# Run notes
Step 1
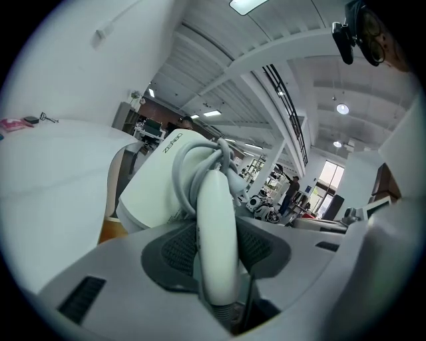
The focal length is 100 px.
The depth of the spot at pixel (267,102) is 5.8 ft.
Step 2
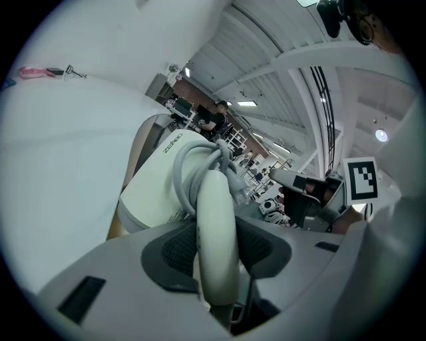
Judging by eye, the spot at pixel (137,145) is 2.0 ft from the camera.
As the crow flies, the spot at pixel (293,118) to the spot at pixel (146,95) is 11.1 ft.
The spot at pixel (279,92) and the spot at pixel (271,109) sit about 3.1 ft from each other.
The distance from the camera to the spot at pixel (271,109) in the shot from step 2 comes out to 8.9 ft.
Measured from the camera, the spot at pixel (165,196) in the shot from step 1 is 0.3 ft away.
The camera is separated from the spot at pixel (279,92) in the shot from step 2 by 5.9 ft.
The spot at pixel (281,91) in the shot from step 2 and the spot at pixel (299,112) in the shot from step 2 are 2.2 ft apart.
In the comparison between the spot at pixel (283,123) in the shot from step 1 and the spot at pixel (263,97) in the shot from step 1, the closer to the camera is the spot at pixel (263,97) in the shot from step 1.
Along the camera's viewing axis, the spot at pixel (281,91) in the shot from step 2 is 5.5 ft out.
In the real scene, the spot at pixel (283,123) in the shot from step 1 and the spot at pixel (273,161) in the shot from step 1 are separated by 3.6 ft, point to point.
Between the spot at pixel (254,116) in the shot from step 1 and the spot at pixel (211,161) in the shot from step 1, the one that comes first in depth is the spot at pixel (211,161) in the shot from step 1.
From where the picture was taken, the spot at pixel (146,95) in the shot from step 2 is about 3.3 ft away.
